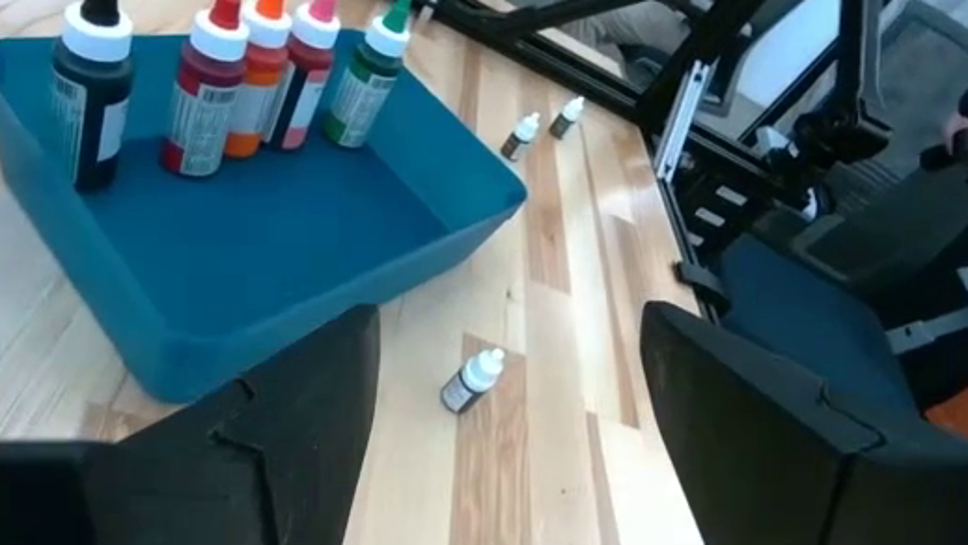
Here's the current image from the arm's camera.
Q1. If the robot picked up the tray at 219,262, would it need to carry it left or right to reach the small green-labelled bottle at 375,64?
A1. right

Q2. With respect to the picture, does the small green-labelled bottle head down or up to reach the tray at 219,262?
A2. down

